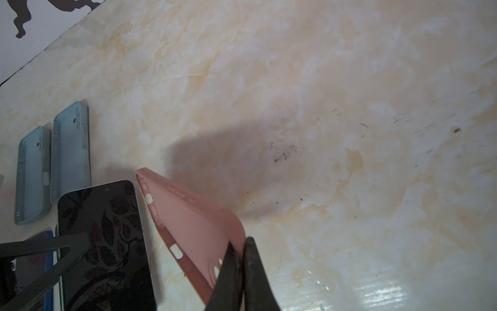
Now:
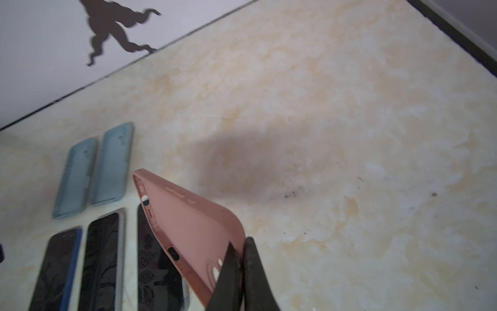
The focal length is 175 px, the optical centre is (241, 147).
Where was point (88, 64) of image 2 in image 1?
[18, 35]
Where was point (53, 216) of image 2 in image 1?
[17, 222]
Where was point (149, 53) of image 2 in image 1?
[91, 9]
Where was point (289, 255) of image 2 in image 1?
[285, 226]
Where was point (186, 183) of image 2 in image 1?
[157, 162]
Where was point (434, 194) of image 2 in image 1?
[457, 130]
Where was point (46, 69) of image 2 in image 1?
out of view
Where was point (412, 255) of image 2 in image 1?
[429, 206]
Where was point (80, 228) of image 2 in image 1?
[49, 230]
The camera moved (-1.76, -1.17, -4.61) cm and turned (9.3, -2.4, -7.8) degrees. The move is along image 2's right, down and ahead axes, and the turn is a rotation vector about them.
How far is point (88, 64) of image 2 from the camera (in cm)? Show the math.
Match in image 1: (18, 35)
Lens distortion: small, but non-square pixels can throw off triangulation
Estimated depth ≈ 48.8 cm
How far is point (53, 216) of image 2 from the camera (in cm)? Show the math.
Match in image 1: (17, 222)
Lens distortion: small
Without the rotation = (17, 222) rotated by (-9.3, 2.4, 7.8) degrees = (11, 221)
Parallax in x = 11 − 53 = -42 px
Pixels from centre = 11 − 241 = -230 px
Depth = (focal length × move right − pixels from centre × move ahead) / parallax = (175 × (-1.76) − (-230) × (-4.61)) / (-42) = (-308 − 1060.3) / (-42) = -1368.3 / (-42) = 32.6 cm
